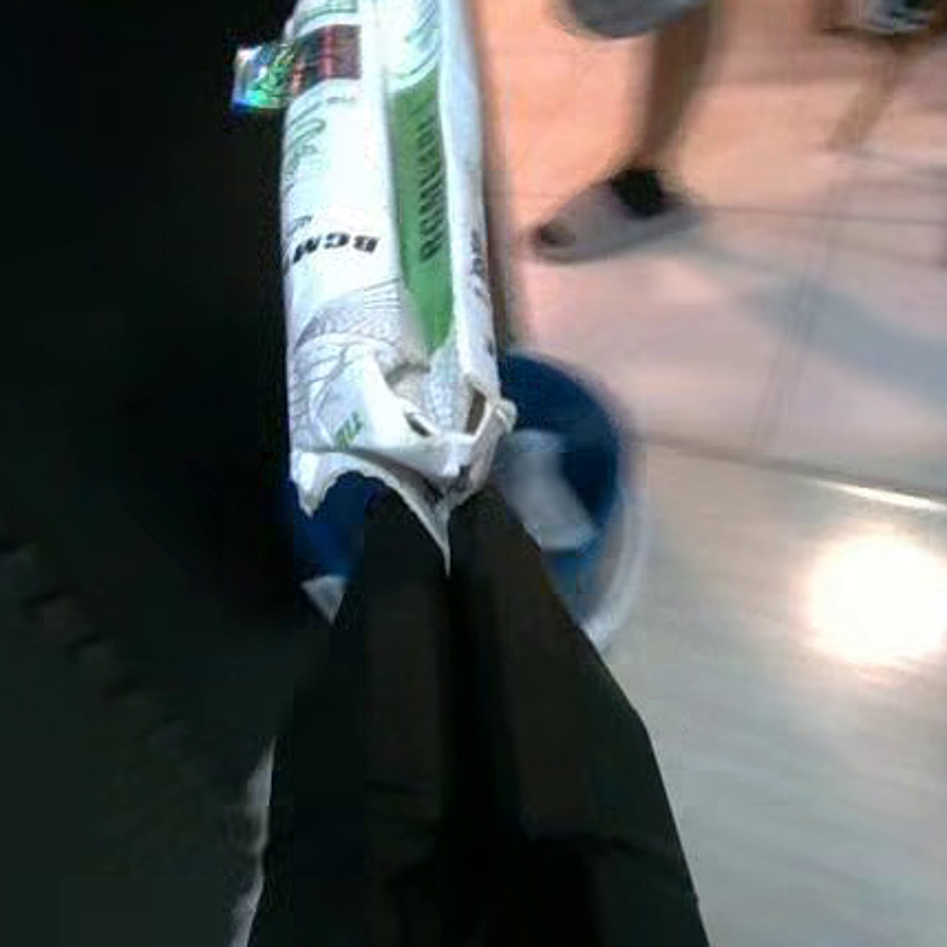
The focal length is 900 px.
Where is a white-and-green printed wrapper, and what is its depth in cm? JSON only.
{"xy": [371, 73], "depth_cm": 15.8}
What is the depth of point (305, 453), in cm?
11.5
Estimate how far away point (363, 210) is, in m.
0.14
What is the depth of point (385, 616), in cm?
7.4
